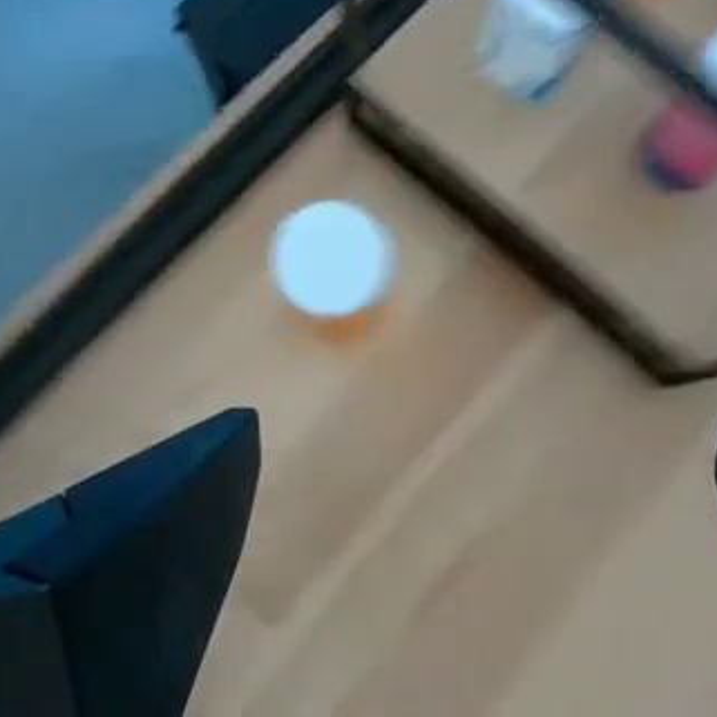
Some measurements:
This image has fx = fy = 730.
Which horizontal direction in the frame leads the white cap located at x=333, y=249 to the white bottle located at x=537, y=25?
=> right
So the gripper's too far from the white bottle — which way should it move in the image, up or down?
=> up
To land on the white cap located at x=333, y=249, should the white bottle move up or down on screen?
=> down
